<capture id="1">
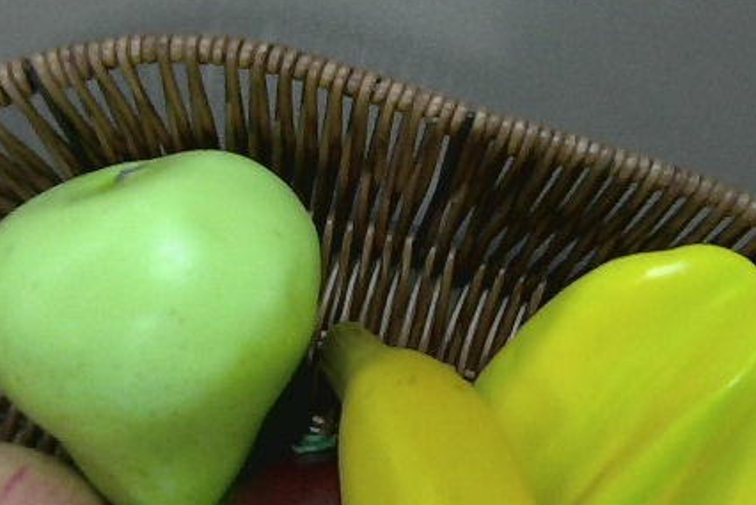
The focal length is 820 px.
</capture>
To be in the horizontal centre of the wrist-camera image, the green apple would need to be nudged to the right.
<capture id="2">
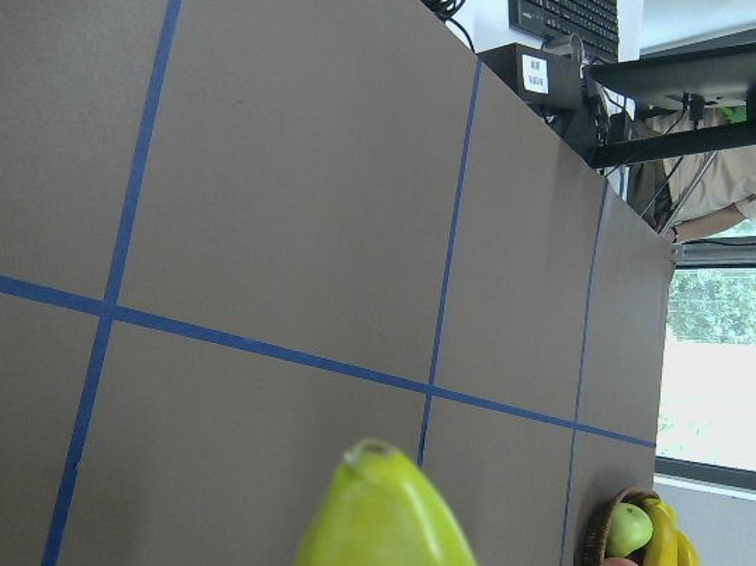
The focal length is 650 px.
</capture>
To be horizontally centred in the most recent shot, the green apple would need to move left.
